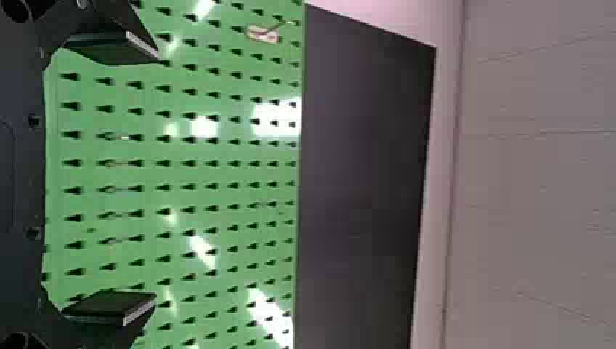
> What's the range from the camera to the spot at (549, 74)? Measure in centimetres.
106.4
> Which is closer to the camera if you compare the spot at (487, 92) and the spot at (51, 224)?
spot at (51, 224)
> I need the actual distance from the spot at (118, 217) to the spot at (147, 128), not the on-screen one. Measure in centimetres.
17.8
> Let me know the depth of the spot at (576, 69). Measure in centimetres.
100.5
